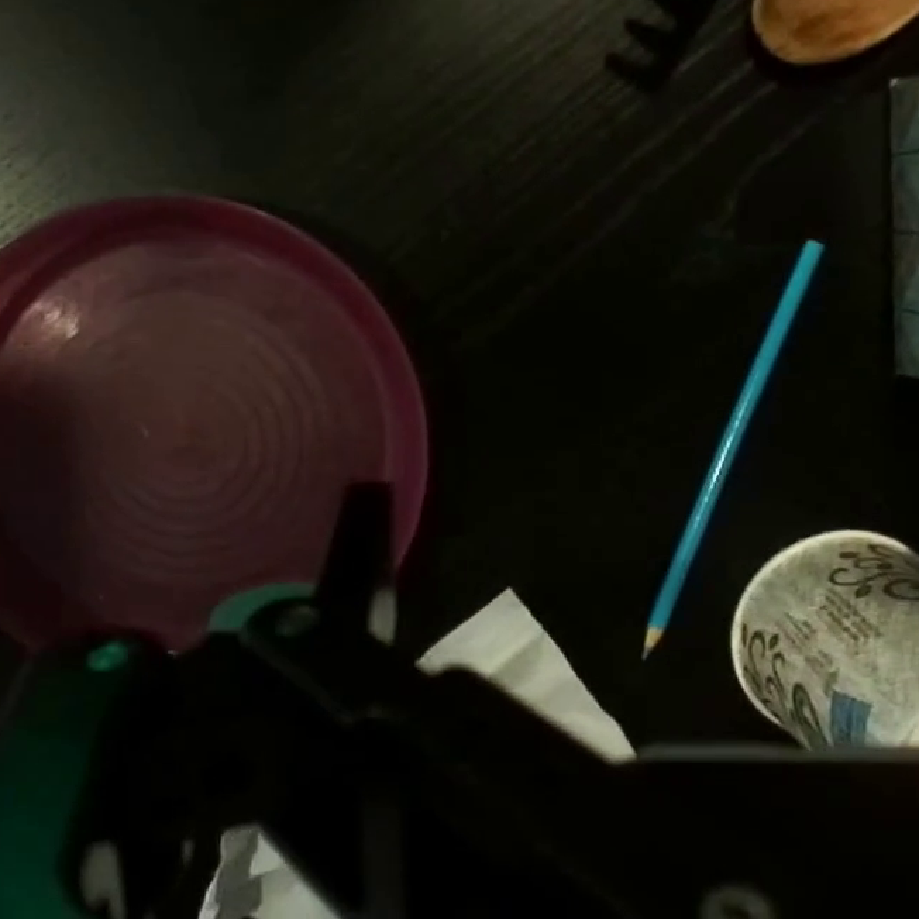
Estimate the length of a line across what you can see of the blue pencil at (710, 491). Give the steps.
Physical size ≈ 17.3 cm
Opposite edges: (643, 653), (815, 241)
Apparent size = sqrt((815 - 643)^2 + (653 - 241)^2) = 446 px
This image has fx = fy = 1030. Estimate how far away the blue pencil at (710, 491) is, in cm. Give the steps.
Distance from the camera = focal length * physical size / apparent size = 1030 * 17.3 / 446 = 40.0 cm
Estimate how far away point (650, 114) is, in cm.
37.9
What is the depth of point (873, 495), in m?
0.41
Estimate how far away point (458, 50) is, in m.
0.37
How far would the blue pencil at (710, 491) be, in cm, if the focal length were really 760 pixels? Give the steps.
Distance from the camera = focal length * physical size / apparent size = 760 * 17.3 / 446 = 29.5 cm
